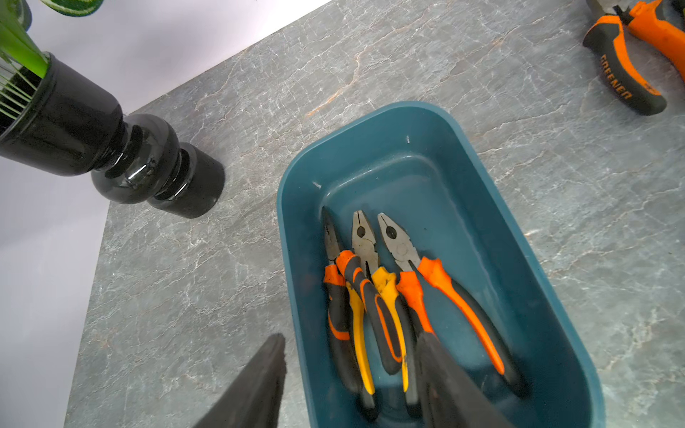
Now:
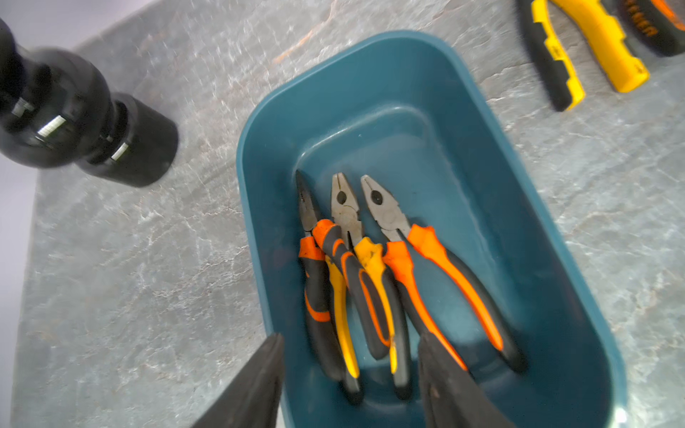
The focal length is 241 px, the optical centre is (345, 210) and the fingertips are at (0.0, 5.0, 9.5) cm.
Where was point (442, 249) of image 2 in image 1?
[448, 279]
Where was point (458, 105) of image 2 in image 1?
[457, 158]
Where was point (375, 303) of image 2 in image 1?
[388, 325]
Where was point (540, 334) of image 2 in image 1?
[538, 360]
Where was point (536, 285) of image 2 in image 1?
[529, 314]
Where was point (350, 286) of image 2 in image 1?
[367, 310]
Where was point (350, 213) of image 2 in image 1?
[368, 245]
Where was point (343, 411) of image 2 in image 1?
[360, 425]
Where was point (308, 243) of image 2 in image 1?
[331, 270]
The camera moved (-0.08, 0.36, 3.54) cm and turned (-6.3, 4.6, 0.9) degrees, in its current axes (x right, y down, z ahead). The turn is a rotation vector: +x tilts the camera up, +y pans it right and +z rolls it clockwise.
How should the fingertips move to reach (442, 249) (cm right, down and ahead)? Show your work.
Same point in image 1: (448, 279)
Lens distortion: small
With the camera's turn undone = (448, 279) rotated by (6.3, -4.6, -0.9) degrees = (424, 248)
Shift in x = 424 − 442 = -18 px
Pixels from centre = 424 − 345 = 79 px
Depth = (focal length × move right − pixels from centre × move ahead) / shift = (241 × (-0.08) − 79 × 3.54) / (-18) = (-19.28 − 279.66) / (-18) = -298.94 / (-18) = 16.6 cm
Right of the camera ≈ 6.7 cm
Down from the camera ≈ 2.5 cm
Offset = (right, down, depth) − fingertips = (6.7, 2.5, 16.6) − (0.0, 5.0, 9.5) = (6.7, -2.5, 7.1) cm
Between the fingers? no
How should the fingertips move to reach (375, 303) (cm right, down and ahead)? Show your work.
Same point in image 1: (388, 325)
Lens distortion: small, but non-square pixels can throw off triangulation
Depth by eye ≈ 16.2 cm
Right of the camera ≈ 2.0 cm
Down from the camera ≈ 5.9 cm
Offset = (right, down, depth) − fingertips = (2.0, 5.9, 16.2) − (0.0, 5.0, 9.5) = (2.0, 0.9, 6.7) cm
Between the fingers? no
